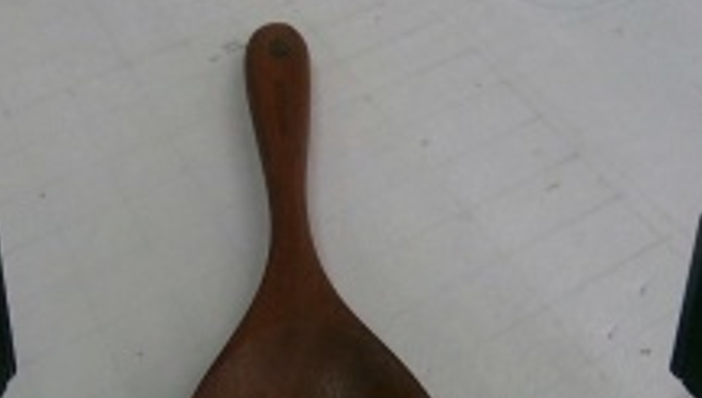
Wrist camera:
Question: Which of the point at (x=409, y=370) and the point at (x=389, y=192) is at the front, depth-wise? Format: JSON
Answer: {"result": "point at (x=409, y=370)"}

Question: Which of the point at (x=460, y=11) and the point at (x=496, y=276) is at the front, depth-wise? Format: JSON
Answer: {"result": "point at (x=496, y=276)"}

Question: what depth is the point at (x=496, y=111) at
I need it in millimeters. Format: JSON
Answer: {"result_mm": 260}

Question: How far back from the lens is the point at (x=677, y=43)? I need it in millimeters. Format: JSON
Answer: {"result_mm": 286}

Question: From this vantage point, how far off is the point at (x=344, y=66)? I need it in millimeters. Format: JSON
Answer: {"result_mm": 269}

